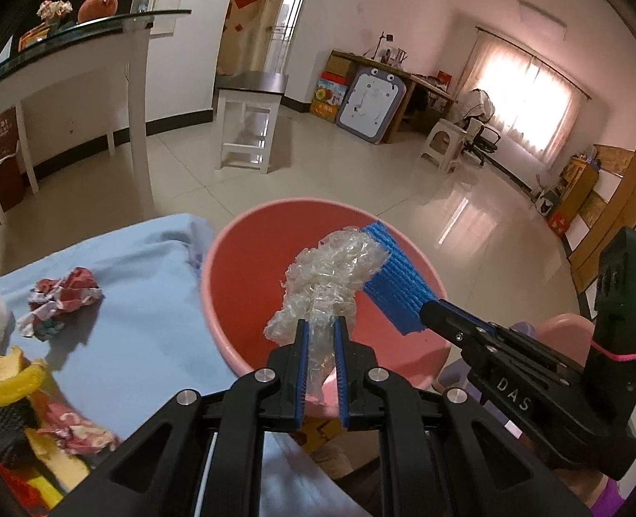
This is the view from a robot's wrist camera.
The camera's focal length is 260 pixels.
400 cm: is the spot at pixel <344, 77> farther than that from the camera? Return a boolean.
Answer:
false
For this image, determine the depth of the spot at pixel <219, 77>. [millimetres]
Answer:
about 2228 mm
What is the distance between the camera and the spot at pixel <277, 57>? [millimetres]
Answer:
about 2272 mm
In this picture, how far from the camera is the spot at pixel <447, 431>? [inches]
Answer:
about 2.2 in
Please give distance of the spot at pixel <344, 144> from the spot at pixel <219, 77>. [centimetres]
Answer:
about 179.4 cm
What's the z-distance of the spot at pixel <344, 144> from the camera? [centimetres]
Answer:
about 188.2 cm
